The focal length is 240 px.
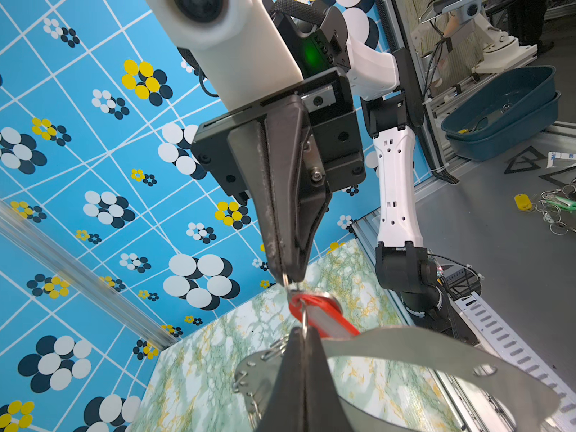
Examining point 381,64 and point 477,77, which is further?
point 477,77

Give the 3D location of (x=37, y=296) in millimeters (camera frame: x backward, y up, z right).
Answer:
(-629, -178, -596)

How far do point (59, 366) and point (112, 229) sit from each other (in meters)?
0.304

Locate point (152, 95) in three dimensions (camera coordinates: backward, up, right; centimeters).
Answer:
(-54.0, 25.1, -30.0)

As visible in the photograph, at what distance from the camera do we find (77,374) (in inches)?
25.09

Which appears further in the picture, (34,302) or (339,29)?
(34,302)

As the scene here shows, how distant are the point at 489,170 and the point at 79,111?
97.4 centimetres

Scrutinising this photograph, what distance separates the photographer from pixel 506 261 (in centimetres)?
41.9

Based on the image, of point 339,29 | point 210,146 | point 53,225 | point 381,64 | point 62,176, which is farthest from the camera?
point 53,225

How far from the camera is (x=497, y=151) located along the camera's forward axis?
22.96 inches

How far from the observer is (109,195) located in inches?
25.02

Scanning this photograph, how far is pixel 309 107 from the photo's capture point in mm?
137

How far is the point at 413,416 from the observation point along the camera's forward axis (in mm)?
354

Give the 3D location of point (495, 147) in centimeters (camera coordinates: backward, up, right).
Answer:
(-57.8, 16.3, 53.3)

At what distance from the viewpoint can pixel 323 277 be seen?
2.135ft

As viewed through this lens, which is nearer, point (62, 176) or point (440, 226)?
point (440, 226)

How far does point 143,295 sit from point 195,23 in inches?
33.51

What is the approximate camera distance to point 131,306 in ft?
2.596

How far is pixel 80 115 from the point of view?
0.547m

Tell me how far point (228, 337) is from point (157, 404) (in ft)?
0.712

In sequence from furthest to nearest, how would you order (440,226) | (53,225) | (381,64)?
(53,225) → (440,226) → (381,64)

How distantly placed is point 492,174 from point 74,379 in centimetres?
111.4

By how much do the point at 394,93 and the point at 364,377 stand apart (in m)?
0.479
